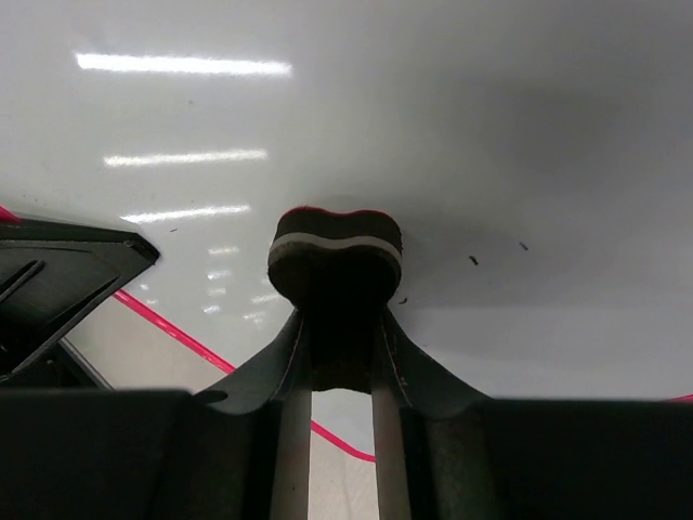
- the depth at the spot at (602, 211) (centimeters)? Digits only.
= 12.2
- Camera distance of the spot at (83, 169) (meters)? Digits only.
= 0.130
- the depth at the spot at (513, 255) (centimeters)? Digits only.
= 13.7
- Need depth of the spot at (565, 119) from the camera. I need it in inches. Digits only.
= 4.2
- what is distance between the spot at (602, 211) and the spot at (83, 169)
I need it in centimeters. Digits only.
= 15.7
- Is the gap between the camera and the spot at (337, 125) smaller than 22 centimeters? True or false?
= True
